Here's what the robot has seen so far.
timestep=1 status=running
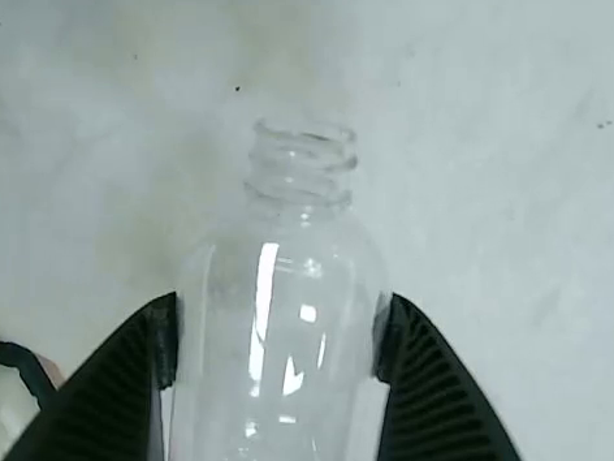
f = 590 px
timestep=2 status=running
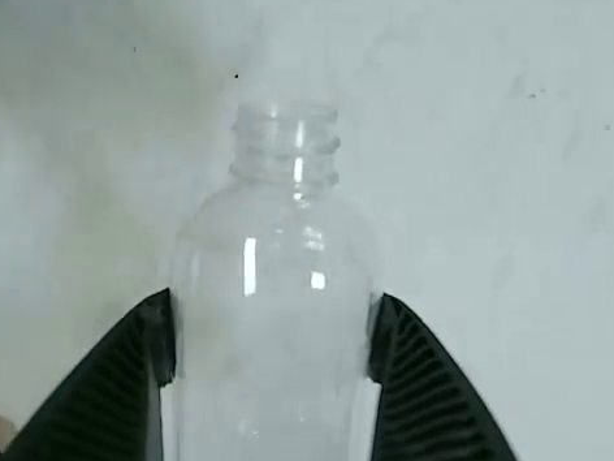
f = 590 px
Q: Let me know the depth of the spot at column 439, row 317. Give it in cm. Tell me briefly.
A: Looks like 21.0 centimetres.
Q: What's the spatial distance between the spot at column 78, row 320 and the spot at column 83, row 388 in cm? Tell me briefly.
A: Close to 9.2 centimetres.
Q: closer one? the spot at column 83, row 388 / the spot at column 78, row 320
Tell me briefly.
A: Should be the spot at column 83, row 388.
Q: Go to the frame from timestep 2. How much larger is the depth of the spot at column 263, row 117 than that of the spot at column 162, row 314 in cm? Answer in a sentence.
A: The spot at column 263, row 117 sits 5.0 centimetres further back.
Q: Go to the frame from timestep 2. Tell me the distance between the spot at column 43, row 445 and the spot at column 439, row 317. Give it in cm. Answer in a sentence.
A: They're about 15.1 centimetres apart.
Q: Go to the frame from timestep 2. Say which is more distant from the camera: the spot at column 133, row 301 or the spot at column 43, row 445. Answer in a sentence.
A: The spot at column 133, row 301 is the farther one.
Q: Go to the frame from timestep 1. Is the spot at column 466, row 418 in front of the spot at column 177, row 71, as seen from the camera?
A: Yep.
